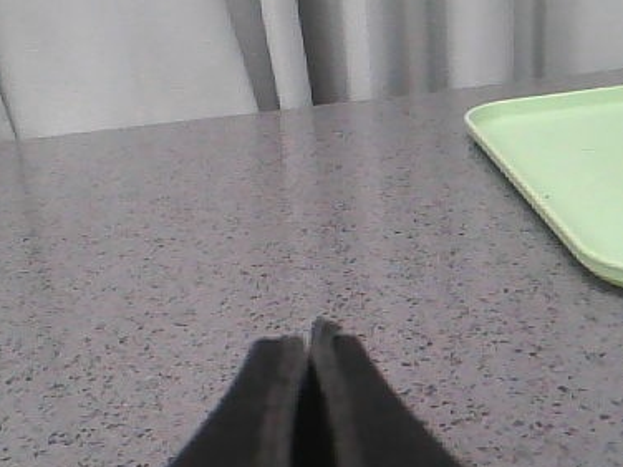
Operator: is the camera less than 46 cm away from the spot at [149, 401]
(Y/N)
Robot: Y
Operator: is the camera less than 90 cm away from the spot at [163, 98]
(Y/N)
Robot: Y
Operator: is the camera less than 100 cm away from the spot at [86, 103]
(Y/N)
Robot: Y
